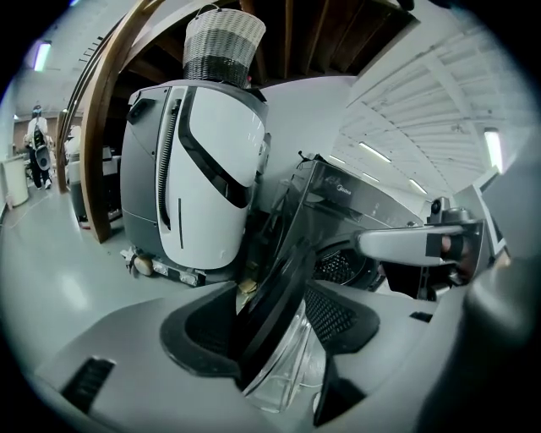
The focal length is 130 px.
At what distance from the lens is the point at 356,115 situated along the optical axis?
6.843ft

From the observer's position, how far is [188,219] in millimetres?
467

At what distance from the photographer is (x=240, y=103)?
35.5cm

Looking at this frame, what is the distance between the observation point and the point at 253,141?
18.58 inches

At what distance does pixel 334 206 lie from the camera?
0.36 m

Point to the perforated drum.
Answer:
(338, 265)

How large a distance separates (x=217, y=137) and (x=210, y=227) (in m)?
0.35

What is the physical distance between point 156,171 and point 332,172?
61.8cm

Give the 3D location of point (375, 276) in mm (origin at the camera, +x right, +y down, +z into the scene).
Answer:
(496, 275, 471)

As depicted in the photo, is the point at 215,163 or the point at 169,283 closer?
the point at 215,163

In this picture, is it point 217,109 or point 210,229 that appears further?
point 210,229

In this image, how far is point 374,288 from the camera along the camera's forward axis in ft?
1.62

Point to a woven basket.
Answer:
(222,47)

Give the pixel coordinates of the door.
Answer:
[278, 287]

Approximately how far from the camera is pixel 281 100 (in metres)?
1.29

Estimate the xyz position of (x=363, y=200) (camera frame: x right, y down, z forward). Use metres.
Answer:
(0.289, -0.056, 0.344)

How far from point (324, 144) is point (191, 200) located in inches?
71.85

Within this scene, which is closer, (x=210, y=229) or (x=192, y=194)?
(x=192, y=194)

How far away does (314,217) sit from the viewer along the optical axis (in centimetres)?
38.8

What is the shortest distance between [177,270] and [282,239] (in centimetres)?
64.4
